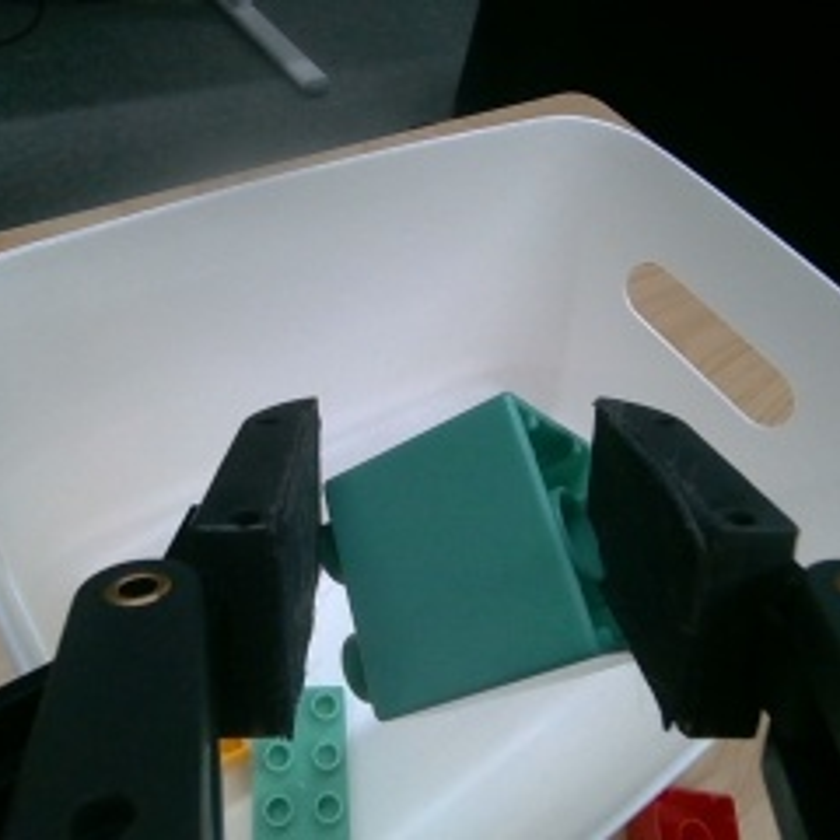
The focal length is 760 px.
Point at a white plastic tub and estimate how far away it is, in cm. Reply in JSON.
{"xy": [390, 285], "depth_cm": 29.3}
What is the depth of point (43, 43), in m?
1.650
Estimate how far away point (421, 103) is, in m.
1.804
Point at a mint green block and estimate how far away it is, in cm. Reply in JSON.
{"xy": [302, 778], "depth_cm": 24.4}
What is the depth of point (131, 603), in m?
0.066
